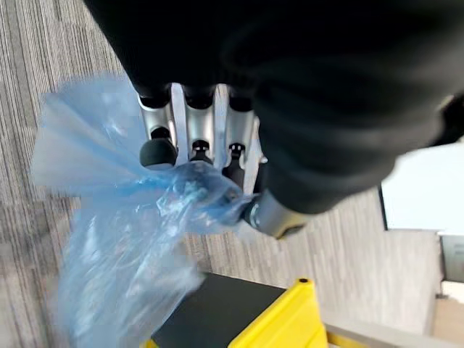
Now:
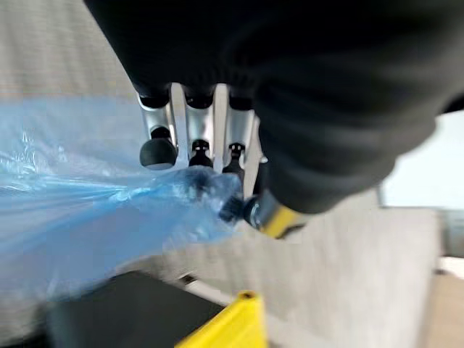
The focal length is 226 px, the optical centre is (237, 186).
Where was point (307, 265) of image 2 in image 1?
[324, 279]
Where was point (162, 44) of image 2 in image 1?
on the gripper
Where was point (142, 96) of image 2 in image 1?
on the gripper
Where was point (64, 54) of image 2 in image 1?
hidden
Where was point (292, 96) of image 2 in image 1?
on the gripper
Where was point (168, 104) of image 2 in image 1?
on the gripper
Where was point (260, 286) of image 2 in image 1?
hidden
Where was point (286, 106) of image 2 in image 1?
on the gripper
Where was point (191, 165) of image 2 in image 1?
on the gripper
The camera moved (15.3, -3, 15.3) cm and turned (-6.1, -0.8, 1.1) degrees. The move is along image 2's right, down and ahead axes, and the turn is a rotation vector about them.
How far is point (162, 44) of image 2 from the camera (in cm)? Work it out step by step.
In image 1: it moves with the camera, so can't triangulate
Depth ≈ 6.9 cm
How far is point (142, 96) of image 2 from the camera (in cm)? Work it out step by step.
In image 1: it moves with the camera, so can't triangulate
Depth ≈ 12.4 cm
